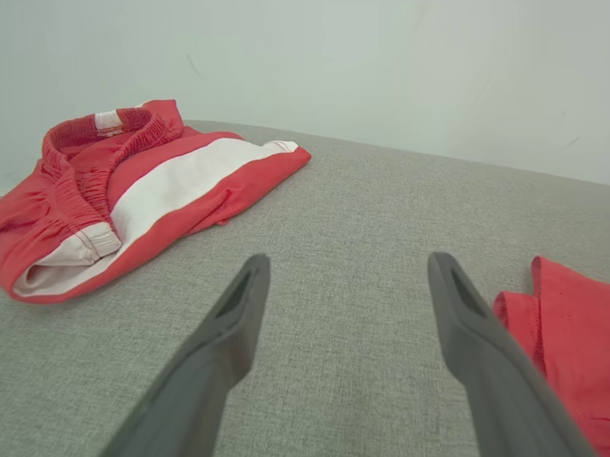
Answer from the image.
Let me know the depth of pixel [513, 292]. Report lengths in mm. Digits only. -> 227
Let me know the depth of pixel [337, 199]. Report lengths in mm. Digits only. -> 308
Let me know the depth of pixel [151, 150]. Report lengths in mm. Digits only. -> 311
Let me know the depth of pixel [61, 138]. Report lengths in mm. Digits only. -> 324
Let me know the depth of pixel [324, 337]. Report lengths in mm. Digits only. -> 200
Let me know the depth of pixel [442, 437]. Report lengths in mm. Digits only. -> 160
